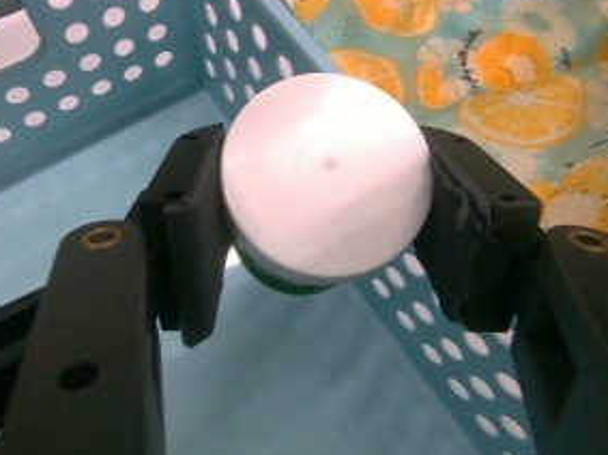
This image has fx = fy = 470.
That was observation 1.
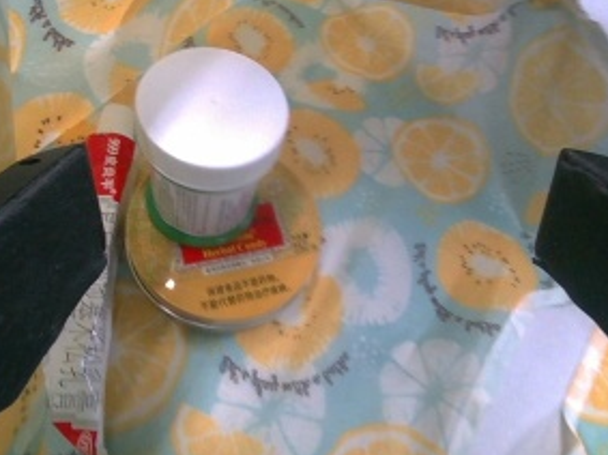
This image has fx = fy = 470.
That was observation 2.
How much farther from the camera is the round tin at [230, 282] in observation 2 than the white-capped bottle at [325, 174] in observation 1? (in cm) 7.8 cm
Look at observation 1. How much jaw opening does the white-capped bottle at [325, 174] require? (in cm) 3.8 cm
